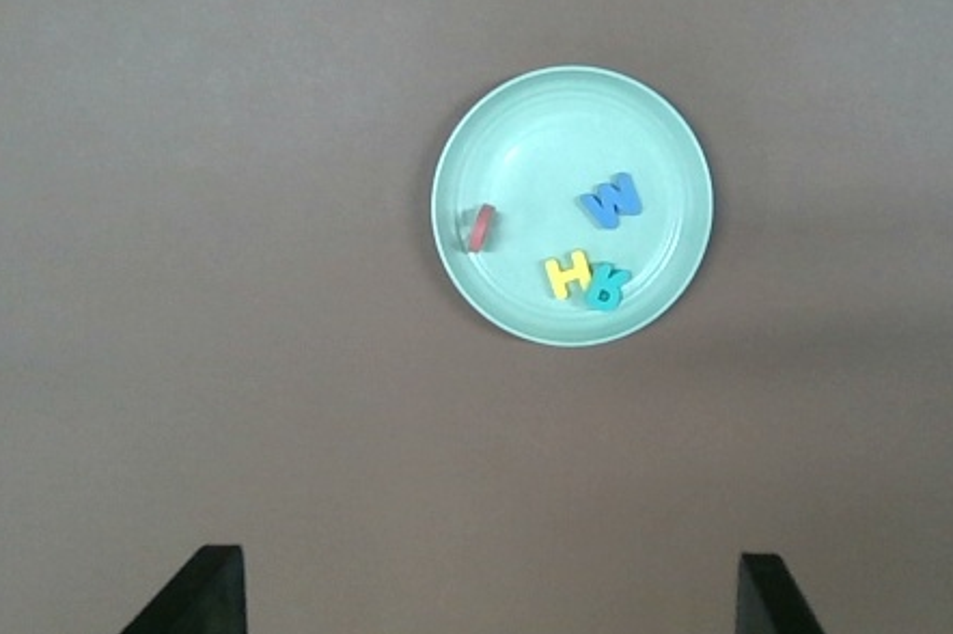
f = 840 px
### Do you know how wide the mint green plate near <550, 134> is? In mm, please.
200mm.

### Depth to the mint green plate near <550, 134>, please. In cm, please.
60.5cm.

